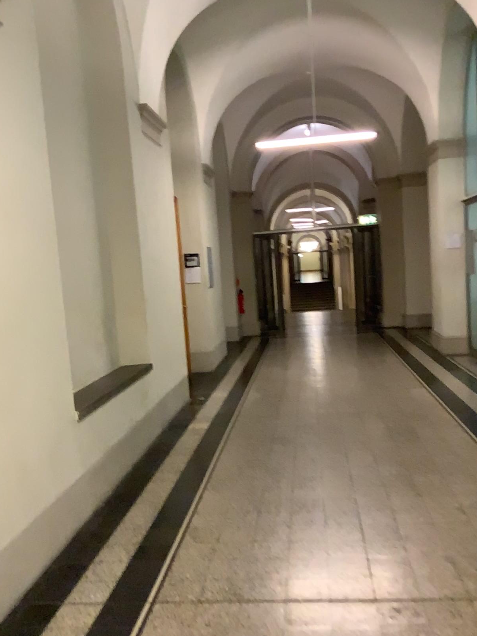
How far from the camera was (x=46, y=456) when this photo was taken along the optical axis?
3404 millimetres

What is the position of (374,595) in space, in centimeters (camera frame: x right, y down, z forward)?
(61, 124, 279)

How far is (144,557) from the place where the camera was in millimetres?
3358

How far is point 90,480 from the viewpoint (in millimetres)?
4030

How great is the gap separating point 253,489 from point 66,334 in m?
1.68

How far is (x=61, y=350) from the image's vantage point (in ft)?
12.2

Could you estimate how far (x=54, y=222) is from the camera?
437 centimetres

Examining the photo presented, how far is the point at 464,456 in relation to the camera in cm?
459

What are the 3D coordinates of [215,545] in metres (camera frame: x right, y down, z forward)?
(-0.13, 1.25, 3.43)

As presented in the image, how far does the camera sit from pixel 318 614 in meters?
2.69

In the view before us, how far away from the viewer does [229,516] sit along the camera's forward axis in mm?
3814

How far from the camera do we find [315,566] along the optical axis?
3.11 meters

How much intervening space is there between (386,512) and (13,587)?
208 cm

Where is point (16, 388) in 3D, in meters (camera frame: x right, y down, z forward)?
(-1.10, 0.35, 3.09)
